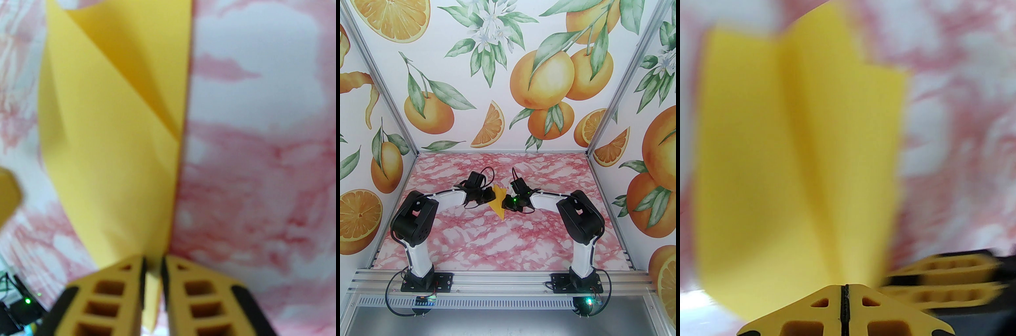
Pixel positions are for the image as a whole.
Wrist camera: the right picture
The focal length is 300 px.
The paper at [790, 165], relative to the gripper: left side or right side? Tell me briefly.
The paper at [790, 165]? left.
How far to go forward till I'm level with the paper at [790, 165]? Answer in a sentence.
I'd say 3.9 centimeters.
